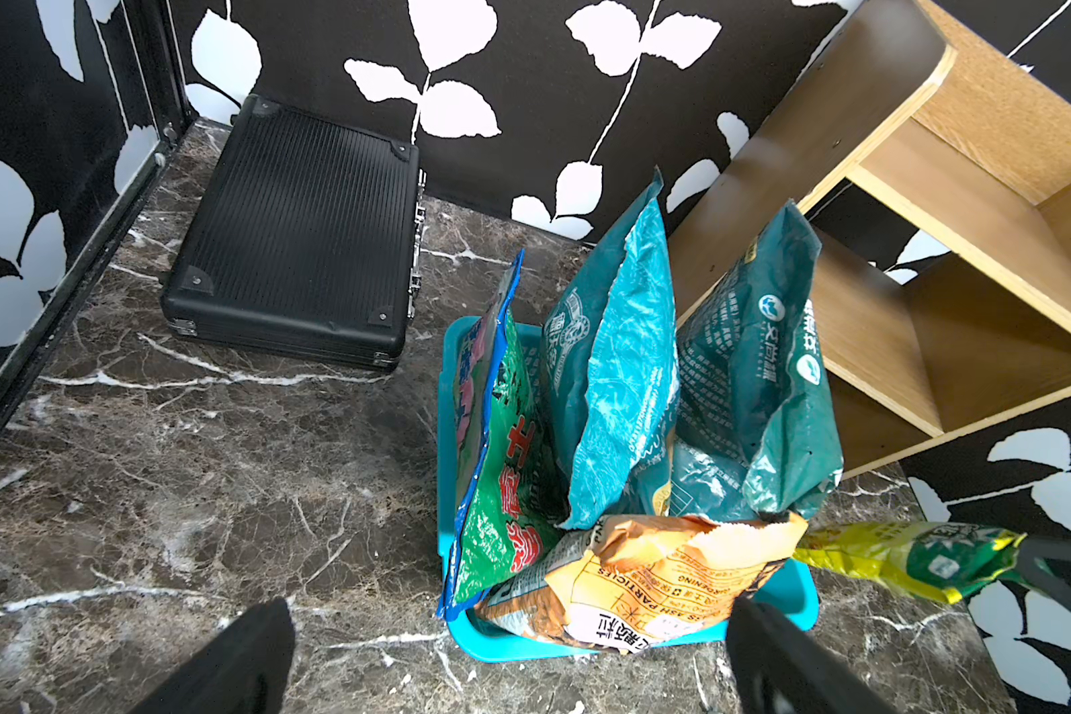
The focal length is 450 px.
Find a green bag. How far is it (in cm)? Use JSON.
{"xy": [759, 450], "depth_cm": 25.1}
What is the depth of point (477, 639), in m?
0.289
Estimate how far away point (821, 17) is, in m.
0.490
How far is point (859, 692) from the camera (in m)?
0.069
